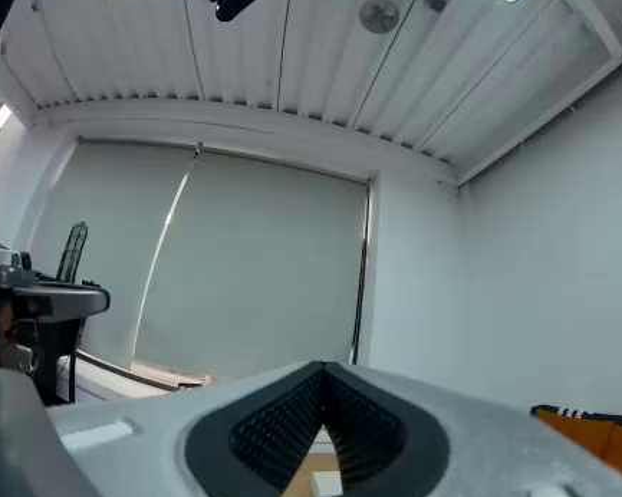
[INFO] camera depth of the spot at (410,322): 1.52m.
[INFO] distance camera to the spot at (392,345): 1.45m.
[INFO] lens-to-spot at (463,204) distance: 1.98m.
